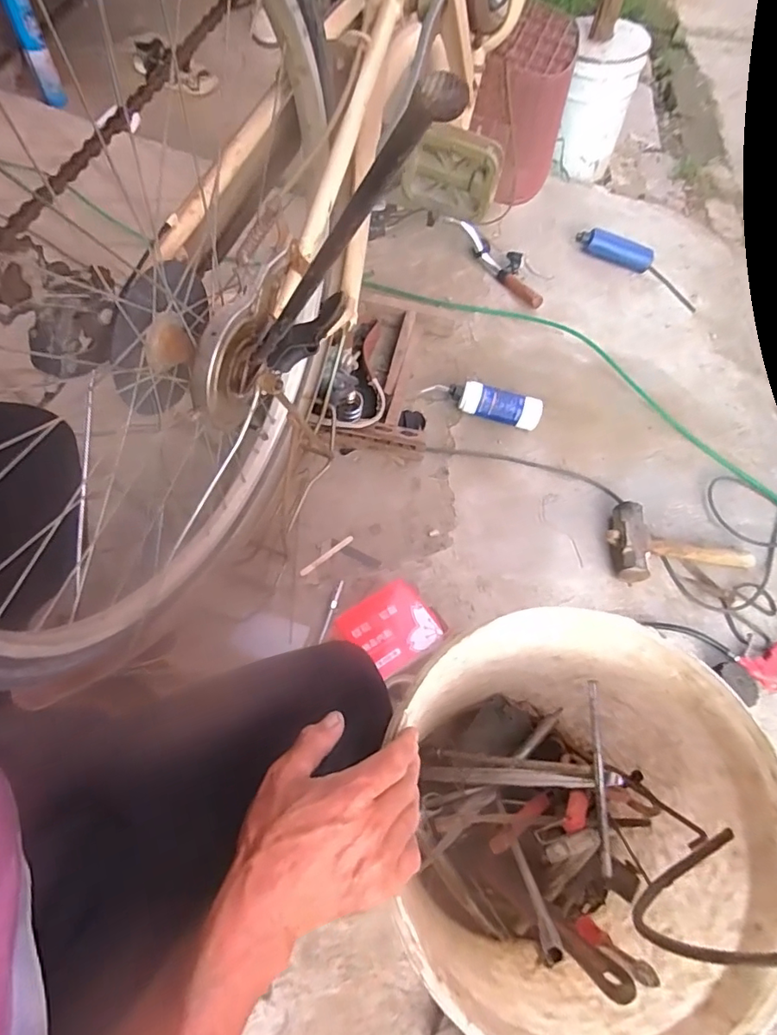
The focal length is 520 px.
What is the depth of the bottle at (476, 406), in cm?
103.8
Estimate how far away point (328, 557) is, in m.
0.864
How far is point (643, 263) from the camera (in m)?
1.377
